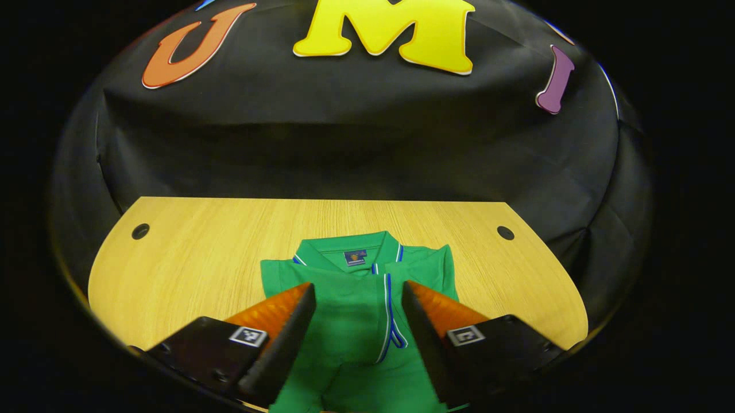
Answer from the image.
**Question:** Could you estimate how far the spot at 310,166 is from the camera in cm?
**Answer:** About 32.5 centimetres

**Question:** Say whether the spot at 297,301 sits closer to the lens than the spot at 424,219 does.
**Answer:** Yes

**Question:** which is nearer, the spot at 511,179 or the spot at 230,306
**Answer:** The spot at 230,306

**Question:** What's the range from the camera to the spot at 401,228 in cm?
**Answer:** About 32.8 centimetres

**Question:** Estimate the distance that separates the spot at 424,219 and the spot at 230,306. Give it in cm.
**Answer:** About 37.4 centimetres

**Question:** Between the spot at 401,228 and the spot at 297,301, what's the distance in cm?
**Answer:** About 24.9 centimetres

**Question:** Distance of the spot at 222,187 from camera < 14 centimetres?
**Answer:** No

